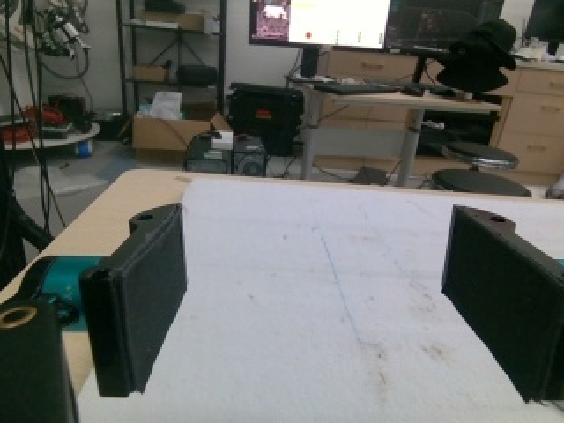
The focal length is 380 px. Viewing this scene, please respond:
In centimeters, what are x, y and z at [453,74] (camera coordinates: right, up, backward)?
(72.7, 57.8, -161.7)

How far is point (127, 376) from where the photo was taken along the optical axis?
0.073m

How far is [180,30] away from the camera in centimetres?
281.6

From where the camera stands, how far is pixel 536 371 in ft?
0.254

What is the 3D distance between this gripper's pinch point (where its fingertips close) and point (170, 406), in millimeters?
115

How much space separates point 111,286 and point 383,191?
42.7cm

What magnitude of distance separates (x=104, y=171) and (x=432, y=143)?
6.777 ft

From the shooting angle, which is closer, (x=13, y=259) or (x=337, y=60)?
(x=13, y=259)

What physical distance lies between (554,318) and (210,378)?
157mm

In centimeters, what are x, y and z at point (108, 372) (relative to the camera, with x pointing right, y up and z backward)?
(-3.3, -3.1, -7.3)

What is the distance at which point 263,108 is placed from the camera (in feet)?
8.658

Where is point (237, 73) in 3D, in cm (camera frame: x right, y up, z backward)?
(-35.5, 109.0, -300.8)

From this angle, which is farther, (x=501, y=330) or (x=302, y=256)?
(x=302, y=256)

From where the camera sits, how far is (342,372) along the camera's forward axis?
0.198 m

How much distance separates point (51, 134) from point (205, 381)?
2650 mm

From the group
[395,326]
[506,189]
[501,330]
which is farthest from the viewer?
[506,189]

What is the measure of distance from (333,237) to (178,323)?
6.52 inches

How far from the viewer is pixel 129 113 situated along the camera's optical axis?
291.1cm

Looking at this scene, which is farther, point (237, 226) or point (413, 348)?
point (237, 226)

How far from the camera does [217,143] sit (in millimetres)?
1647

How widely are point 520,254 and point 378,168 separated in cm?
278.5

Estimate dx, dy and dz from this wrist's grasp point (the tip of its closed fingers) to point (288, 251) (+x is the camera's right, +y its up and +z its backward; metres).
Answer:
(-0.004, -0.025, -0.196)

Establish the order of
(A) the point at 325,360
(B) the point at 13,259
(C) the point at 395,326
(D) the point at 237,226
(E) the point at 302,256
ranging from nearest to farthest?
(A) the point at 325,360 < (C) the point at 395,326 < (E) the point at 302,256 < (D) the point at 237,226 < (B) the point at 13,259

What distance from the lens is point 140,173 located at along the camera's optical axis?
1.638 ft

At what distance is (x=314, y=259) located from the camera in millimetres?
302

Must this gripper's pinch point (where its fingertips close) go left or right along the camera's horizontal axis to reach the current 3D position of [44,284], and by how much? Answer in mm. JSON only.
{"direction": "left", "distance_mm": 57}

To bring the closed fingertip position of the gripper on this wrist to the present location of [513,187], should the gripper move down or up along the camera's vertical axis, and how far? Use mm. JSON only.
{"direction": "up", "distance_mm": 89}
